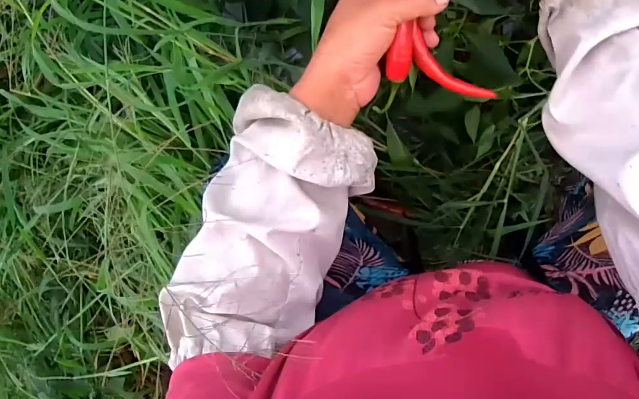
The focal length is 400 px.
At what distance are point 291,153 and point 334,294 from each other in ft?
0.618

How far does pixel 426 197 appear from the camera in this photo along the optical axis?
2.037 feet

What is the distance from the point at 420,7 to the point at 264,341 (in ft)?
0.940

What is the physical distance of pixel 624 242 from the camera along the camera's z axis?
0.664ft

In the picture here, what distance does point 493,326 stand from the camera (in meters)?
0.252

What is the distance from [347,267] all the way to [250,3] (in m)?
0.479

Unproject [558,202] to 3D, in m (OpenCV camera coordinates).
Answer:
(0.326, 0.012, 0.476)

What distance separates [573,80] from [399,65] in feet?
0.473

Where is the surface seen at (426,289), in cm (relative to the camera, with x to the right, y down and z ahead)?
(9.4, 8.4, 34.7)

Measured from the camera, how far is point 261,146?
0.289 meters

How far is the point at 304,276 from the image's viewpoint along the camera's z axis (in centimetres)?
32.0

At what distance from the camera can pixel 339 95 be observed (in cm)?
29.0

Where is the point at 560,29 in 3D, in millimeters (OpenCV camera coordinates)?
(197, -141, 262)

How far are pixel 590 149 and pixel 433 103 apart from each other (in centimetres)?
27.1

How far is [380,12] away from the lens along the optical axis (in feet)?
0.851

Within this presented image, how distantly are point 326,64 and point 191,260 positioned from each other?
0.194 meters

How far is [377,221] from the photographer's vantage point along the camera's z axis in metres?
0.563

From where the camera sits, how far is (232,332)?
0.289 metres
